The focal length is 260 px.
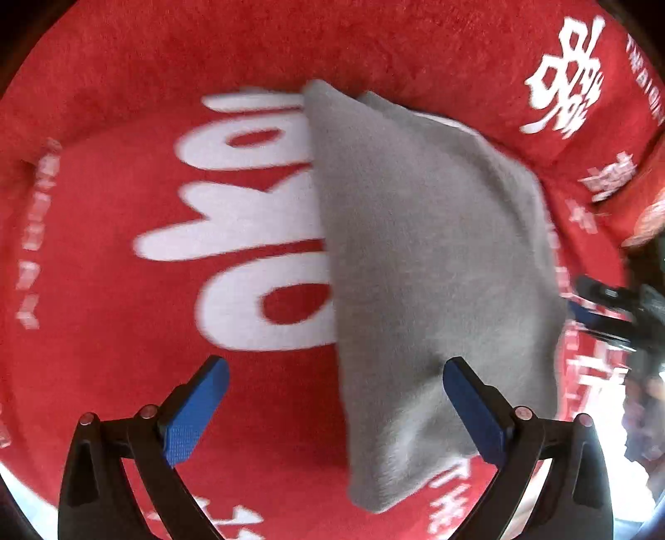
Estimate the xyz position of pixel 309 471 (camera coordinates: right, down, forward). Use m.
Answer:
(-0.015, 0.130, 0.141)

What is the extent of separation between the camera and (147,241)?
5.69 inches

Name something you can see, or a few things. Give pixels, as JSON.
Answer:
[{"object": "red cushion", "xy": [104, 291]}]

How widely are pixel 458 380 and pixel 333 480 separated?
0.125 metres

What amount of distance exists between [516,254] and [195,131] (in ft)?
0.902

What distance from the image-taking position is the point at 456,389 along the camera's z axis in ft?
0.300

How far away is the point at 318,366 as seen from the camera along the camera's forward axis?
156 mm

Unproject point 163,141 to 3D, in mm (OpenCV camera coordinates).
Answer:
(-144, -120, 160)

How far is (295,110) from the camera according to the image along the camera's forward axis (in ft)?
0.626

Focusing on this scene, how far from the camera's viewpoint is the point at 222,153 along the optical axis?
16.9 cm

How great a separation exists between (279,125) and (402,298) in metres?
0.171

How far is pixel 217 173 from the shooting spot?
16.5 centimetres

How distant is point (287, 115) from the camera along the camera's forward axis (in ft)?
0.615

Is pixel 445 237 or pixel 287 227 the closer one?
pixel 445 237

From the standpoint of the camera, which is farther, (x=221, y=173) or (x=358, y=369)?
(x=221, y=173)

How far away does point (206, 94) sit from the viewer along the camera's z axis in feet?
0.588

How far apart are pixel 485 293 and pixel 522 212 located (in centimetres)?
9.7
